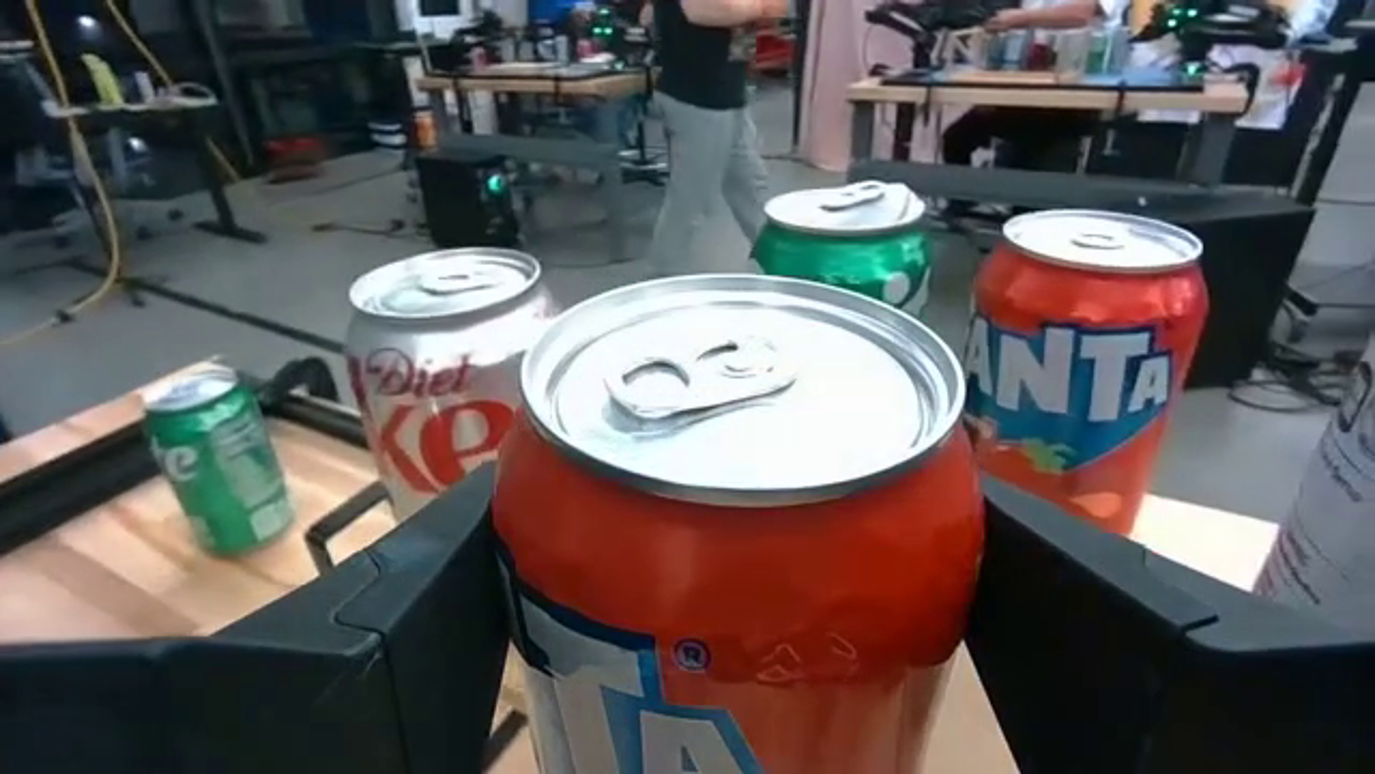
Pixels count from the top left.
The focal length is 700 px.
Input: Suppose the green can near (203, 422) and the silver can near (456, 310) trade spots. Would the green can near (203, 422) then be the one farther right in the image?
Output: yes
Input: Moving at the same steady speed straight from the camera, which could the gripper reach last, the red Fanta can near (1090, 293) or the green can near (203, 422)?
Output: the green can
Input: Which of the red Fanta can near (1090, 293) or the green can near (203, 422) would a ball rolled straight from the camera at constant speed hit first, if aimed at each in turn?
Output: the red Fanta can
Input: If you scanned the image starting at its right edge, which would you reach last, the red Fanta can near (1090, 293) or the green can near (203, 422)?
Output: the green can
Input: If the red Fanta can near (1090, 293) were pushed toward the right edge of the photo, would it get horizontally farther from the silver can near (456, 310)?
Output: yes
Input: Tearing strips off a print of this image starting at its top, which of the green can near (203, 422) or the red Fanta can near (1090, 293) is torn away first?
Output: the red Fanta can
